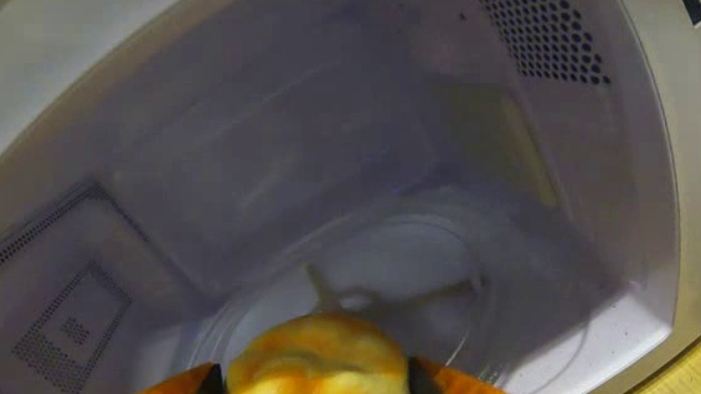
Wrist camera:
What's the camera's distance to the spot at (295,242)? Answer: About 32.5 centimeters.
how far is it the spot at (295,242) to the spot at (480,361) Answer: About 19.9 centimeters.
If you stretched a string from the spot at (273,317) straight to the spot at (262,162), how long would it be? Answer: About 13.0 centimeters.
hey which is further back, the spot at (480,361) or the spot at (565,15) Answer: The spot at (480,361).
The spot at (215,202): less than 20 centimeters from camera? Reply YES or NO. Answer: NO.
Could you check which is nearer to the camera, the spot at (273,317) or the spot at (262,162)? Answer: The spot at (273,317).
From where this photo was taken, how far away is the spot at (281,166)? Answer: About 30.2 centimeters.
